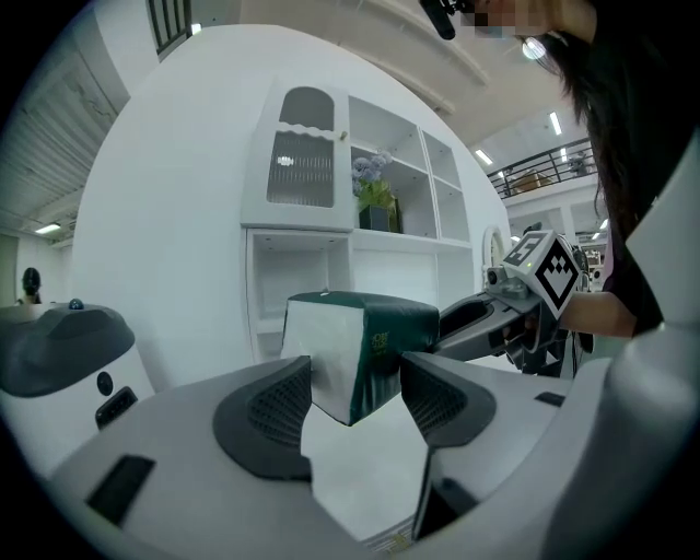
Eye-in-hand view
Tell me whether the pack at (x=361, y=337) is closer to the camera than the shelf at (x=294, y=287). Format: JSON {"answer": true}
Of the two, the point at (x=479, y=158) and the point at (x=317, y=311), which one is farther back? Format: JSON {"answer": "point at (x=479, y=158)"}
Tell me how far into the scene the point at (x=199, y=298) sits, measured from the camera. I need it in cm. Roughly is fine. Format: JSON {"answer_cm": 48}
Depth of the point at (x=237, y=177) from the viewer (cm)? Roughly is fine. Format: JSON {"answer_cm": 54}
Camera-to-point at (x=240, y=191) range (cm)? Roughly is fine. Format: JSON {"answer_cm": 54}
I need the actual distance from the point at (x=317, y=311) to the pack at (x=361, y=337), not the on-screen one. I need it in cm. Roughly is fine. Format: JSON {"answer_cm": 3}
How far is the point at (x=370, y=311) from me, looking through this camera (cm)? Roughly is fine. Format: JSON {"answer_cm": 8}
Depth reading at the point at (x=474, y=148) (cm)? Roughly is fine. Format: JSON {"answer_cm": 329}
